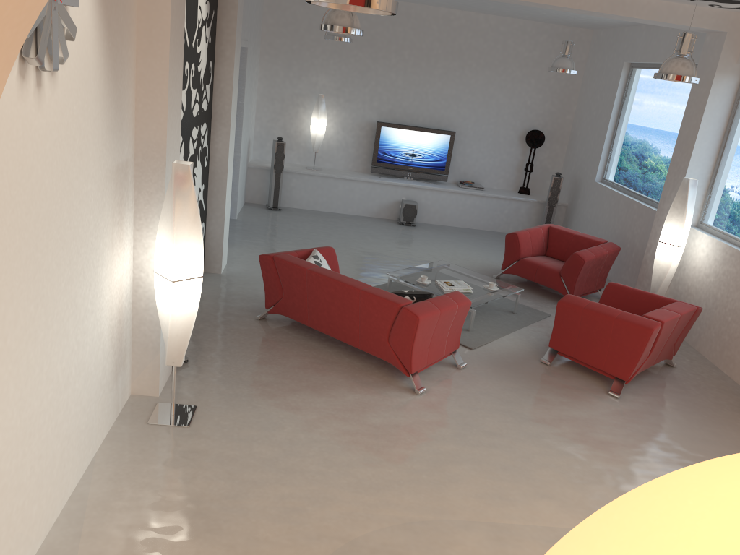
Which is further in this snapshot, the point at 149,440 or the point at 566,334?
the point at 566,334

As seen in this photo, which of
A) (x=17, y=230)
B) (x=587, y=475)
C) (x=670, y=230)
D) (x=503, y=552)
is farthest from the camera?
(x=670, y=230)

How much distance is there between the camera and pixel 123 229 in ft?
13.3

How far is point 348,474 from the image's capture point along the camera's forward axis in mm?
4120

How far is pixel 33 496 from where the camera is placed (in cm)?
307

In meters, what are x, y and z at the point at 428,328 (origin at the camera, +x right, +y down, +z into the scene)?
(0.47, 0.41, 5.20)

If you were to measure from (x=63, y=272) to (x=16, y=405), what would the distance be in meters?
0.69

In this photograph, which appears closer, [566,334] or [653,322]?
[653,322]

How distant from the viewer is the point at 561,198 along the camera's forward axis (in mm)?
11427

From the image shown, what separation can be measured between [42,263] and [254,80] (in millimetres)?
7934

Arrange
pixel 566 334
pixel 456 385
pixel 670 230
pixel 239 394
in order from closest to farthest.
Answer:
pixel 239 394, pixel 456 385, pixel 566 334, pixel 670 230

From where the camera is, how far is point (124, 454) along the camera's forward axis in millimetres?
4014

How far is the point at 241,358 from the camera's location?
5435mm

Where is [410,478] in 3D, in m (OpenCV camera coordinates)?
(0.26, 1.31, 4.16)

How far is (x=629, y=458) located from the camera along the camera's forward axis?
4749mm

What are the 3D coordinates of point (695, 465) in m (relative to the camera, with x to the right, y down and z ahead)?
(0.82, 0.47, 1.62)

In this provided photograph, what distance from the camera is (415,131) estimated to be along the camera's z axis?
10.9m

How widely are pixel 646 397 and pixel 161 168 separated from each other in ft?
14.9

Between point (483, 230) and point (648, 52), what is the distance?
3.76 meters

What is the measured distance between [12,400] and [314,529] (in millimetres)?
1739

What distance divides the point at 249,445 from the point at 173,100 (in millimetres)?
2320

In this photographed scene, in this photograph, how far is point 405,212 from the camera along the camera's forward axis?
420 inches
